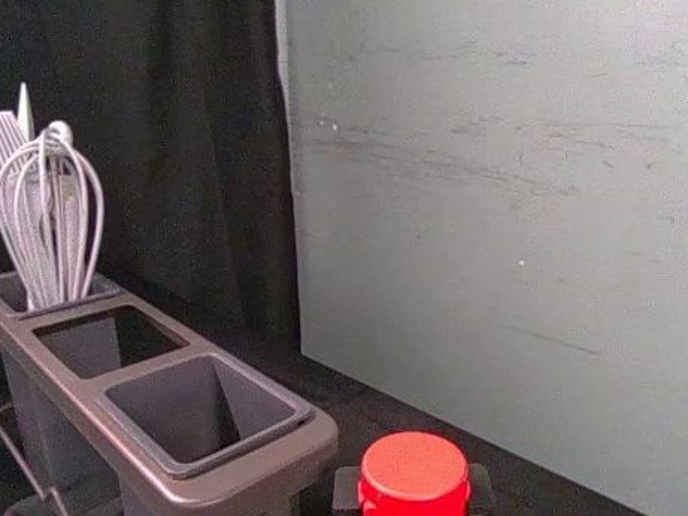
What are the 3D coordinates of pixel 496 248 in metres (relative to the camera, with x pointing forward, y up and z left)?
(0.738, 0.012, -0.193)

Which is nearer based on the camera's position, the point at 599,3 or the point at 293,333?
the point at 599,3

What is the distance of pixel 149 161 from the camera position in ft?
2.930

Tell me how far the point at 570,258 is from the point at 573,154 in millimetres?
120

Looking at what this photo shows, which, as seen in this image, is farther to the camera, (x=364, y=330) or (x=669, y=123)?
(x=364, y=330)

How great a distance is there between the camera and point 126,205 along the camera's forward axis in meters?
0.897

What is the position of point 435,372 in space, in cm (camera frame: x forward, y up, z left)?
(86.0, -16.9, -13.5)

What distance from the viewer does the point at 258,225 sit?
949 mm

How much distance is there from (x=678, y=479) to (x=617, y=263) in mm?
260

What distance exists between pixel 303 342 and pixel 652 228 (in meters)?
0.632

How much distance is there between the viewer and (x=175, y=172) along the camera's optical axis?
0.913 m

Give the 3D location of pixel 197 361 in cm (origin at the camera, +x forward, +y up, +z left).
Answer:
(23.4, -4.1, 5.8)

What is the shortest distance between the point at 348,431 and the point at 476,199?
374mm

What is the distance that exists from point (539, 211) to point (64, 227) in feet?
1.779

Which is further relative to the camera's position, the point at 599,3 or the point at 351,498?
the point at 599,3

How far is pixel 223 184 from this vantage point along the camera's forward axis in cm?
94.1

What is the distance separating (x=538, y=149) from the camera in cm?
66.8

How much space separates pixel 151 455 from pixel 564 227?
23.27 inches

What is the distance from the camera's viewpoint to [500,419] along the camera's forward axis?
79.8cm

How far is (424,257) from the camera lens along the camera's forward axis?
32.37 inches

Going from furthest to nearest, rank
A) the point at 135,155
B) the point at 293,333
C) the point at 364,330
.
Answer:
the point at 293,333 > the point at 364,330 > the point at 135,155

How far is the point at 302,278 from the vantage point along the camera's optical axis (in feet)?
3.333

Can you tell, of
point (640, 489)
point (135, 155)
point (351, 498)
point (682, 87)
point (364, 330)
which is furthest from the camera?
point (364, 330)
